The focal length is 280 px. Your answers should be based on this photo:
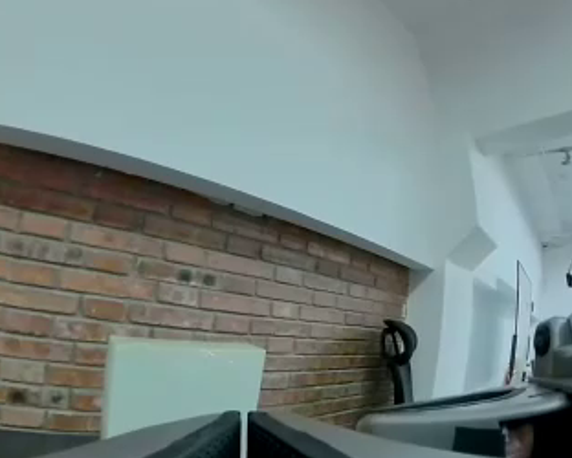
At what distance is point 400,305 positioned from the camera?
132.8 cm

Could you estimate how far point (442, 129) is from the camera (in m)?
1.519

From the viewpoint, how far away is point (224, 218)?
2.662 feet

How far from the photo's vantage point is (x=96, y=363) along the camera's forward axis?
0.512 m

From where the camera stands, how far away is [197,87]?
0.675 metres

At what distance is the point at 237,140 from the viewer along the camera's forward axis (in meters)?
0.719

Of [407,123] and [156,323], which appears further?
[407,123]

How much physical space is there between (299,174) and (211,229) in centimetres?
30.6

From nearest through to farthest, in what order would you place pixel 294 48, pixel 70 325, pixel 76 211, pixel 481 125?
1. pixel 70 325
2. pixel 76 211
3. pixel 294 48
4. pixel 481 125

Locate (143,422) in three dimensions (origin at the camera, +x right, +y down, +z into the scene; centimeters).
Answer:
(-18.2, 25.1, 27.5)

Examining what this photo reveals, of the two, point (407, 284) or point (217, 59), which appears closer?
point (217, 59)

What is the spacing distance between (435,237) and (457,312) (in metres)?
0.413

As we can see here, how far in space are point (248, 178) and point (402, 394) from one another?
802mm

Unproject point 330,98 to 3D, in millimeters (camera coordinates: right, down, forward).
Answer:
(170, -483, 1007)

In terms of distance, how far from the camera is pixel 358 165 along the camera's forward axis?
102.6 cm

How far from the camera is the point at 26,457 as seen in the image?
0.284 m

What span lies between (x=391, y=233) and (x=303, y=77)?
66.1 centimetres

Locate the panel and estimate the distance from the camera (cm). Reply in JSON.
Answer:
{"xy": [184, 381], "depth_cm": 32.1}
